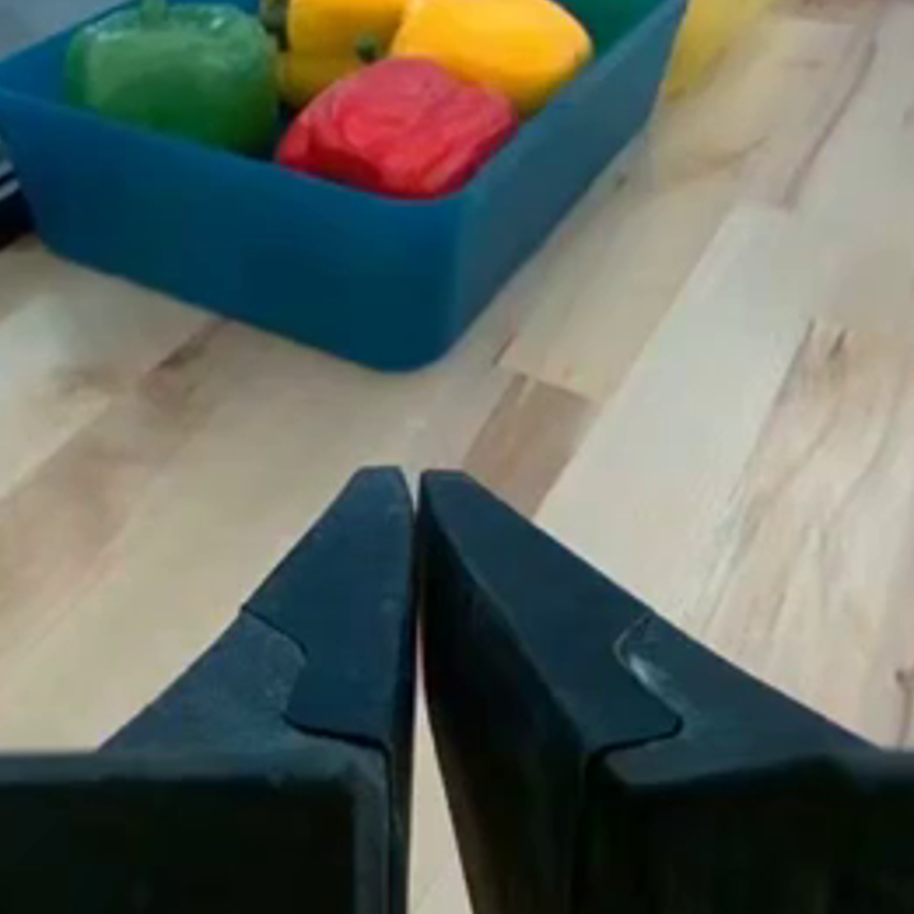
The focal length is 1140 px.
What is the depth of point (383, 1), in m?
0.469
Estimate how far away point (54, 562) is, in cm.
30.2
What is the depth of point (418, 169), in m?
0.347
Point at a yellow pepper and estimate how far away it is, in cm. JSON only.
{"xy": [492, 33], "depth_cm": 41.6}
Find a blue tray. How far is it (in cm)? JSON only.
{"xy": [344, 267], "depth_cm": 34.3}
